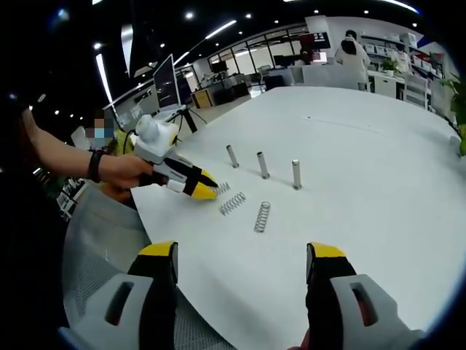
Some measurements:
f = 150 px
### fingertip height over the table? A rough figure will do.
roughly 9 cm

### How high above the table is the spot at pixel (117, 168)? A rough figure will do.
roughly 16 cm

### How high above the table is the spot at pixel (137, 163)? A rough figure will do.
roughly 14 cm

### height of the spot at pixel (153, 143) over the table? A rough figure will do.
roughly 16 cm

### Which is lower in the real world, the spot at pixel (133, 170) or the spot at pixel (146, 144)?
the spot at pixel (133, 170)

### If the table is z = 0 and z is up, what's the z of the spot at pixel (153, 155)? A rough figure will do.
roughly 14 cm

